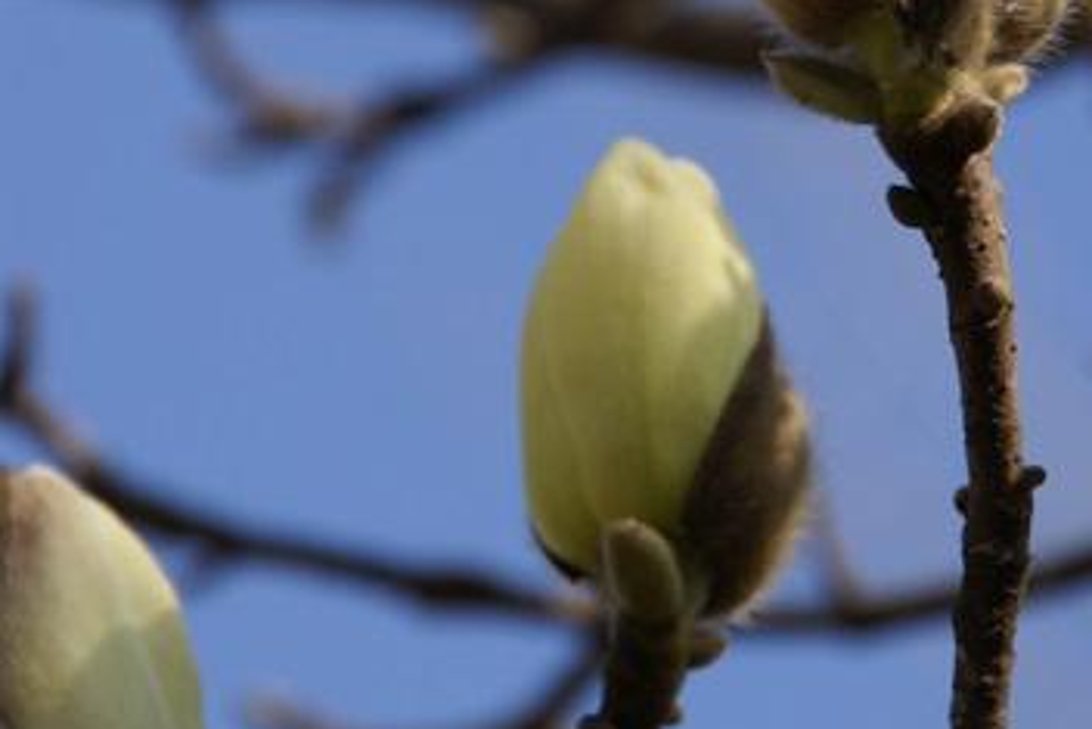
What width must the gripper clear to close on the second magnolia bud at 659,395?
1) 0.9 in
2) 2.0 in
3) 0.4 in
1)
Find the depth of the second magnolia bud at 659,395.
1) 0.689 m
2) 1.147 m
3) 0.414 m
3)
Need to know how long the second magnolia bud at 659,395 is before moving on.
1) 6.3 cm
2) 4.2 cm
2)
